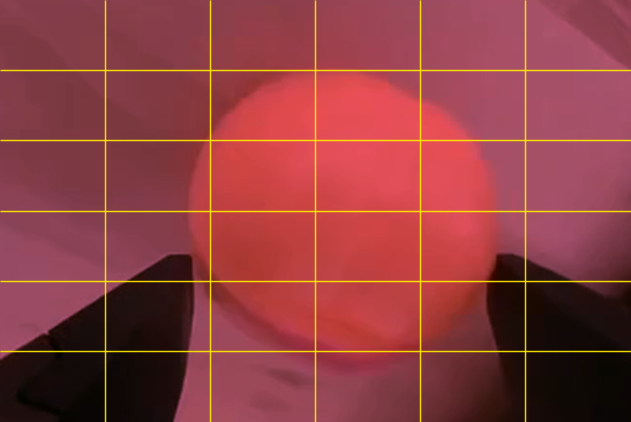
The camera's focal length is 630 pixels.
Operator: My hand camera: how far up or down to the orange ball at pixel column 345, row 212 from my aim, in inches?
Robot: 0.9 inches up
